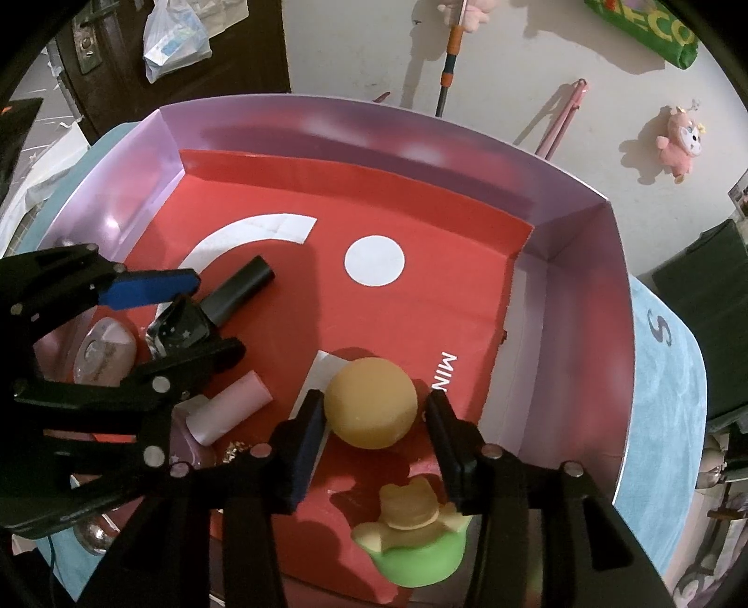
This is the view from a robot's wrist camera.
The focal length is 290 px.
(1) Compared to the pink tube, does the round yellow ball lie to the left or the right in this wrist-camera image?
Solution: Right
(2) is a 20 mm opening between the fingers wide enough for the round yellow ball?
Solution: No
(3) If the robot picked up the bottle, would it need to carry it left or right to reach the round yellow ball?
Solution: Right
